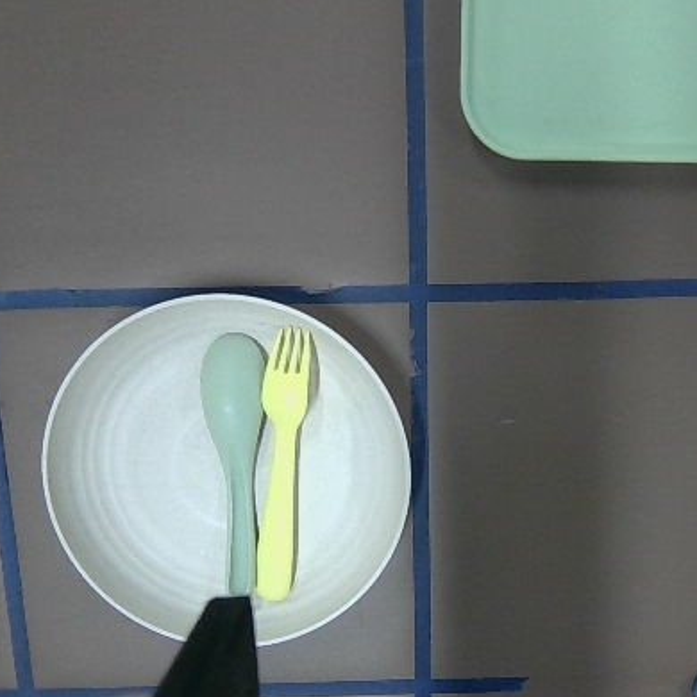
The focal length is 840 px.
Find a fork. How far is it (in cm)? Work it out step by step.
Position in the image: (288, 369)
Endpoints: (269, 599), (290, 327)
Size in pixels = sqrt((290 - 269)^2 + (599 - 327)^2) = 273 px
Real size: about 15.6 cm
Distance from the camera = focal length * real size / size in pixels = 840 * 15.6 / 273 = 48.0 cm
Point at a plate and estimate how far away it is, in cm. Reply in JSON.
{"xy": [129, 463], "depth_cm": 47.5}
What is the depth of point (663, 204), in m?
0.451
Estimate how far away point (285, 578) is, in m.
0.476
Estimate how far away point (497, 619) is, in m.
0.502
